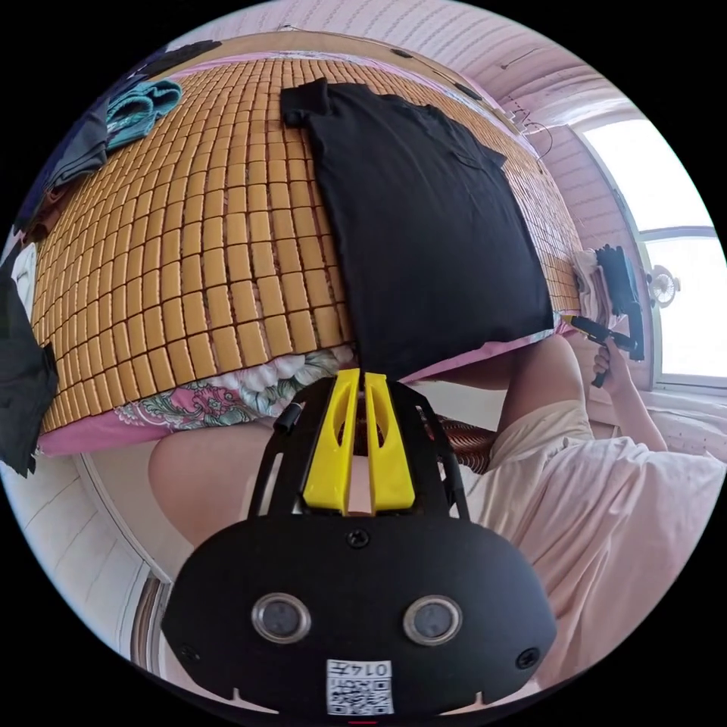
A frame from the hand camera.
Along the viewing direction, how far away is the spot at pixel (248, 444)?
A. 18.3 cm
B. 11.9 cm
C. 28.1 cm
A
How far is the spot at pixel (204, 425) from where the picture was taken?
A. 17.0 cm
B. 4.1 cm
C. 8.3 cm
A
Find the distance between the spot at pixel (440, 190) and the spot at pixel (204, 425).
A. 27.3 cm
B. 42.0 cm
B
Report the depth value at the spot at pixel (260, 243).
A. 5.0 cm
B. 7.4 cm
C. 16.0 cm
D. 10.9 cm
C
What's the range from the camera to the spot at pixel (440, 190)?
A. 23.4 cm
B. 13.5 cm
A
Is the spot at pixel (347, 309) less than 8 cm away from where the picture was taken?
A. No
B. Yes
A
